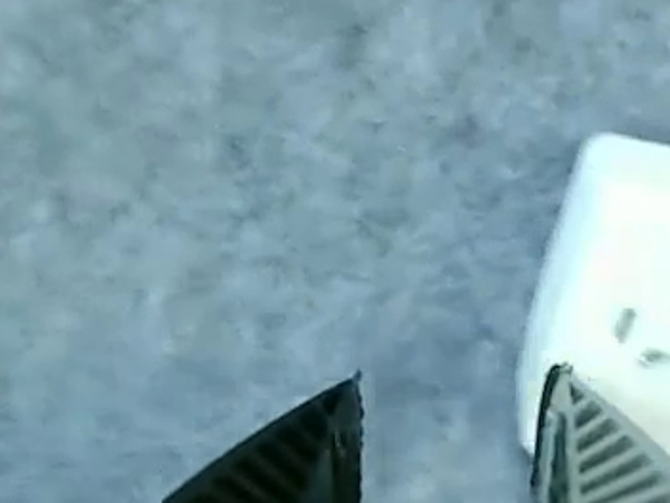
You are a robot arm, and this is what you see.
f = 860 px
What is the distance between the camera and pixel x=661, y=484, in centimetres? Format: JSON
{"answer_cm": 10}
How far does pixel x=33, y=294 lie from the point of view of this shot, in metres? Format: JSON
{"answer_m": 0.15}
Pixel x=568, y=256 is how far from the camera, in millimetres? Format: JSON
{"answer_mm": 124}
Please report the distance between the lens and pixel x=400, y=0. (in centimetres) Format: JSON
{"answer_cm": 13}
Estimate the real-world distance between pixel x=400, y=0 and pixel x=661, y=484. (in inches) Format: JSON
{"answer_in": 3}
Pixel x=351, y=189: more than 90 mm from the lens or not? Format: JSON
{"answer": true}
